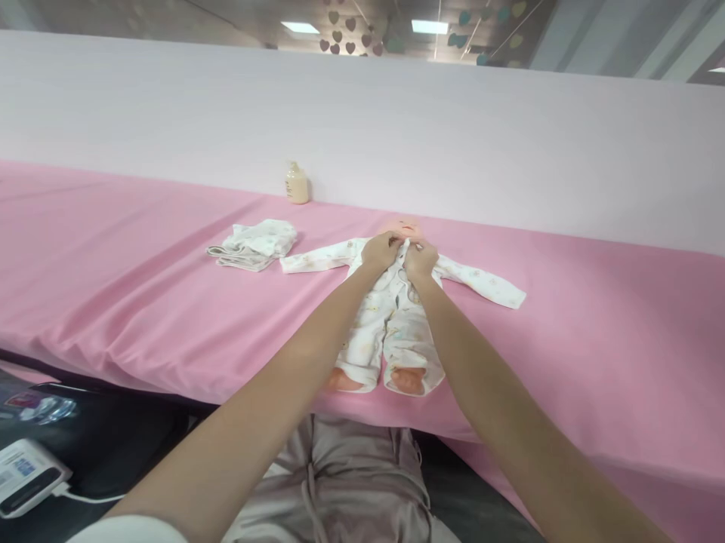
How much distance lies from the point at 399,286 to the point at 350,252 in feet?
0.53

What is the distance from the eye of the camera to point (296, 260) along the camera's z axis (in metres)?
0.52

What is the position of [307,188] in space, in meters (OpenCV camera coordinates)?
(-0.198, -0.394, 0.860)

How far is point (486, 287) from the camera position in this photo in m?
0.47

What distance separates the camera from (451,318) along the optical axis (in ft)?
0.96

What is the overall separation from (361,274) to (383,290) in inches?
2.68

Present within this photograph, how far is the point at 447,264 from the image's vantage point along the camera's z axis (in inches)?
18.54

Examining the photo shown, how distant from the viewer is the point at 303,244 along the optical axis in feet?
2.07

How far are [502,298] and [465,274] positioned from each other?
0.313 ft

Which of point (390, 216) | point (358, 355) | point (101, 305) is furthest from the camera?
point (390, 216)

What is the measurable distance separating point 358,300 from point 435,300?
0.11 m

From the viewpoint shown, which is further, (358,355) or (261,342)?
(261,342)

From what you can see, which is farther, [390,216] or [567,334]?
[390,216]

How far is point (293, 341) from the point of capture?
238 mm

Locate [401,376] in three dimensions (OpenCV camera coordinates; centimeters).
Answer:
(4.5, 16.0, 26.9)

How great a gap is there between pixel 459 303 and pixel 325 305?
0.985ft

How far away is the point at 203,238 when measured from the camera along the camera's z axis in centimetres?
59.6

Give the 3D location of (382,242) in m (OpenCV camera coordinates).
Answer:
(0.037, -0.068, 0.426)

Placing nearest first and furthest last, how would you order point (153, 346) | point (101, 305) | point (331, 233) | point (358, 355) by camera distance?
point (358, 355)
point (153, 346)
point (101, 305)
point (331, 233)

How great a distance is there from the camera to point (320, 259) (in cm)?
51.3

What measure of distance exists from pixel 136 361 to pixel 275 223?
16.68 inches

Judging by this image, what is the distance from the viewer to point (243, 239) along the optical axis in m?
0.53

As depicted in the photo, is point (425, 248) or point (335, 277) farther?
point (335, 277)
